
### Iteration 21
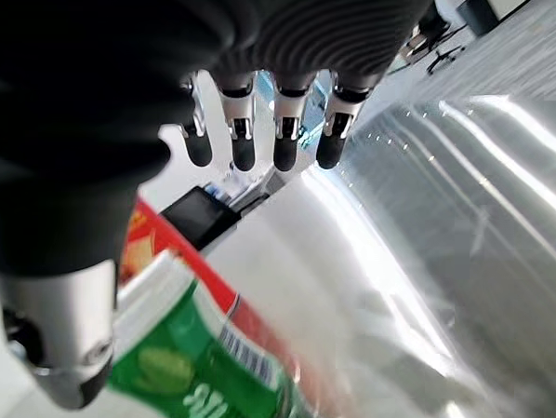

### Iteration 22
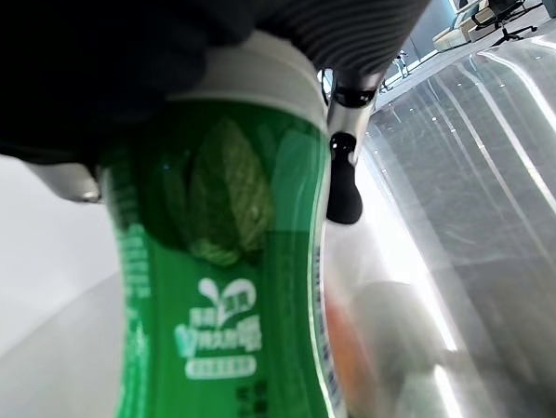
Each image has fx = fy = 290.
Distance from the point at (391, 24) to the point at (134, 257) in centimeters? 7.8 centimeters or so.
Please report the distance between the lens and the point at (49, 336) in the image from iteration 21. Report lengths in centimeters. 6.3 centimeters or so.
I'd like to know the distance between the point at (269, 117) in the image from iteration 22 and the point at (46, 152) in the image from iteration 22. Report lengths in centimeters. Around 4.3 centimeters.
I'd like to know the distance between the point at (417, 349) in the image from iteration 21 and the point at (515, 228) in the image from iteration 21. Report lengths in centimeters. roughly 13.5 centimeters
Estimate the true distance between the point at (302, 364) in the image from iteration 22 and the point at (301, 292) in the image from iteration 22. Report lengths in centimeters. Somewhere around 1.4 centimeters.
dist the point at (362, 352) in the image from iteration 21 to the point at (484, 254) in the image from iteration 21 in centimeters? That's roughly 13.7 centimeters.
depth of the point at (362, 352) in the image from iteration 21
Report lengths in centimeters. 25.4 centimeters from the camera.
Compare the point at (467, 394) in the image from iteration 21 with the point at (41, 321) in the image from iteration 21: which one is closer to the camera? Should be the point at (41, 321) in the image from iteration 21.
